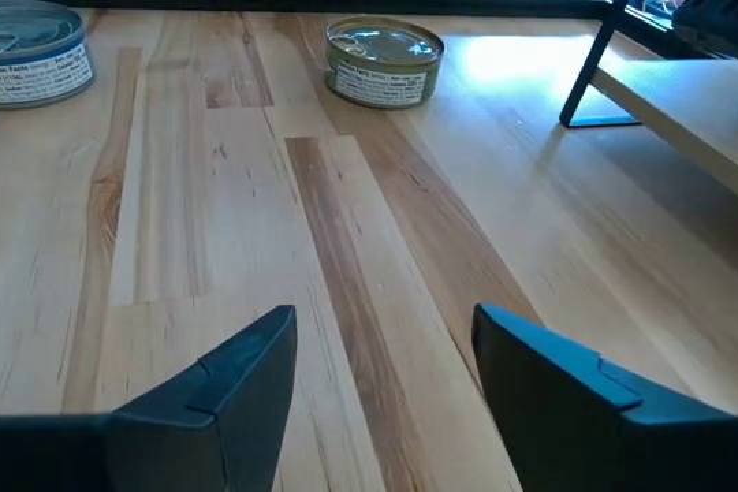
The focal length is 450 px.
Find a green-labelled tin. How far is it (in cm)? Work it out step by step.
Location: (384, 53)
Edge pixels: (326, 51), (436, 73)
Span in pixels = √((436 − 326)² + (73 − 51)²) = 112 px
Real span ≈ 7.7 cm
Depth = focal length × real span / span in pixels = 450 × 7.7 / 112 = 30.9 cm
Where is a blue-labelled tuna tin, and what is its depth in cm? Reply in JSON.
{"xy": [4, 48], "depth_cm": 24.5}
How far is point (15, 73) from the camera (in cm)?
24.5
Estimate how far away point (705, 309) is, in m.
0.206
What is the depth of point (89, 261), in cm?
18.6
